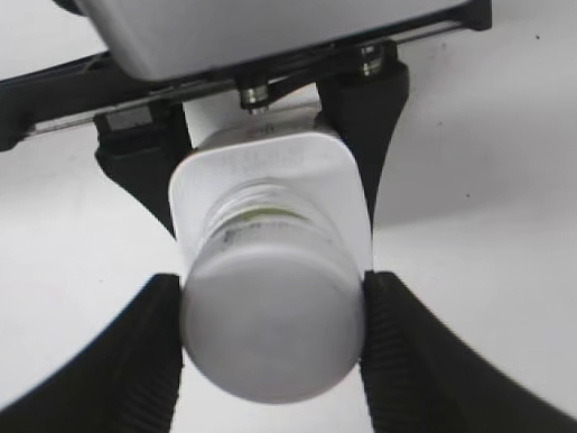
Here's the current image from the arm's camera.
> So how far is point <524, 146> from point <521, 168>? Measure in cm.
1.0
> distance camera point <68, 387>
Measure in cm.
7.7
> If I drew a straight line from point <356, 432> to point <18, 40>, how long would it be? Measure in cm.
24.9
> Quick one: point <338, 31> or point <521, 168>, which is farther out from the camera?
point <521, 168>
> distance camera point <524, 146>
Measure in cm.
24.5
